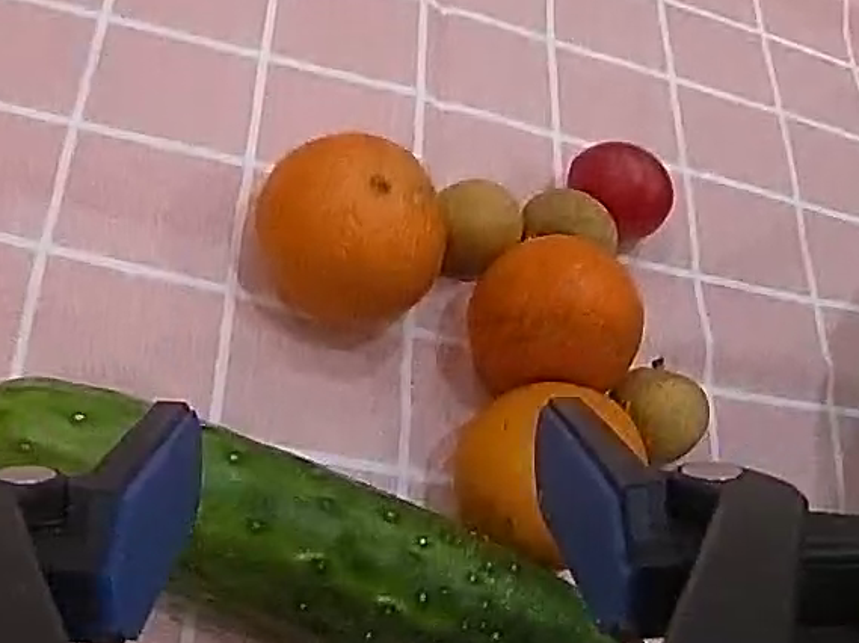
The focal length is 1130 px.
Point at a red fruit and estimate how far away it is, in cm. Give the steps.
Position in the image: (618, 175)
Edges: (590, 147), (662, 222)
Size in pixels = sqrt((662 - 590)**2 + (222 - 147)**2) = 104 px
Physical size ~ 2.9 cm
Depth = focal length * physical size / size in pixels = 1130 * 2.9 / 104 = 31.5 cm
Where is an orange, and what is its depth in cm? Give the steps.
Position in the image: (349, 222)
Edges: (322, 138), (378, 323)
Size in pixels = sqrt((378 - 322)**2 + (323 - 138)**2) = 193 px
Physical size ~ 4.4 cm
Depth = focal length * physical size / size in pixels = 1130 * 4.4 / 193 = 25.8 cm
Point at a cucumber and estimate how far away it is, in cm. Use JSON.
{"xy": [316, 563], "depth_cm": 20.2}
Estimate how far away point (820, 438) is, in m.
0.305
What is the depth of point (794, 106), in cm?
38.4
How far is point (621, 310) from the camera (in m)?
0.260
